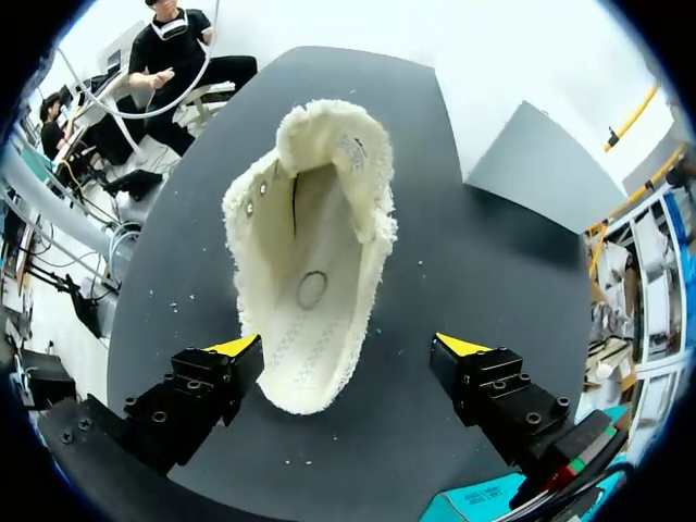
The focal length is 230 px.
What distance is the shoe located at (309,272) from the camera at? A rough figure will do. About 19 centimetres.
Which one's further back, the surface at (328,449) or the surface at (517,161)? The surface at (517,161).
Please tell me whether the surface at (405,75) or the surface at (300,393) is farther from the camera. The surface at (405,75).
9 centimetres — is the surface at (313,276) closer than that to the camera? No.
